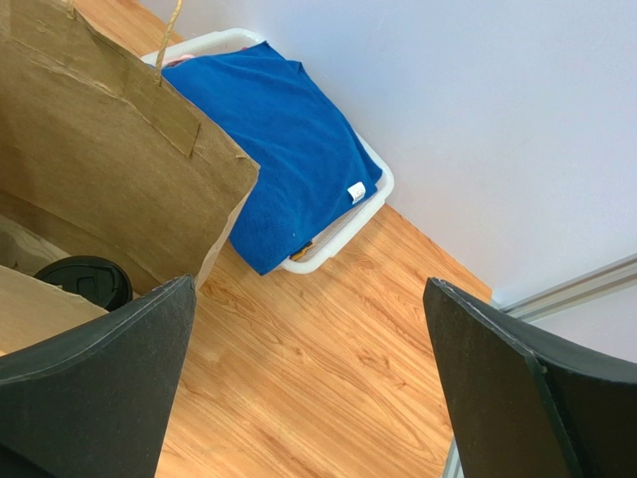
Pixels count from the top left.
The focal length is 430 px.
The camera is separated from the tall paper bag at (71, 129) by 14.1 inches.
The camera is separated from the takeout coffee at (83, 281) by 15.9 inches.
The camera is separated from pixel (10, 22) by 11.8 inches.
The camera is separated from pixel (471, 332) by 4.2 inches.
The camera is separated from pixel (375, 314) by 26.0 inches.
